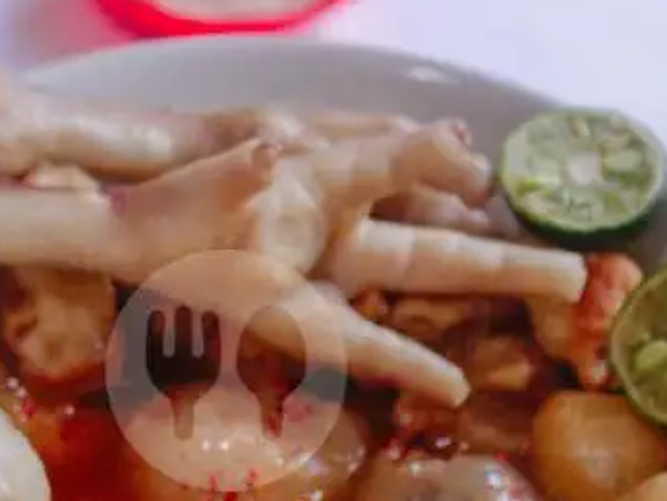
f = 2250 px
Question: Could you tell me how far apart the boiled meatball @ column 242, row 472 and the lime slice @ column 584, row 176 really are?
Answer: It's about 85mm.

